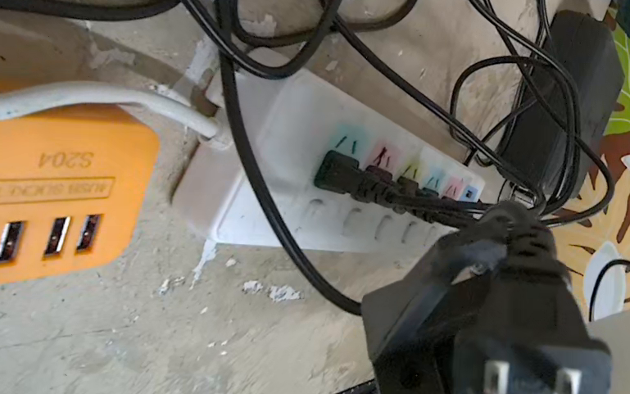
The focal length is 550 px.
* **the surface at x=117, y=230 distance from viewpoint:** 0.22 m
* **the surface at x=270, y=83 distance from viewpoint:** 0.25 m
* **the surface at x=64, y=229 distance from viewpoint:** 0.21 m
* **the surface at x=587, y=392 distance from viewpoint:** 0.09 m
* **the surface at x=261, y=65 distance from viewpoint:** 0.24 m
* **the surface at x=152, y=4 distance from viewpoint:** 0.22 m
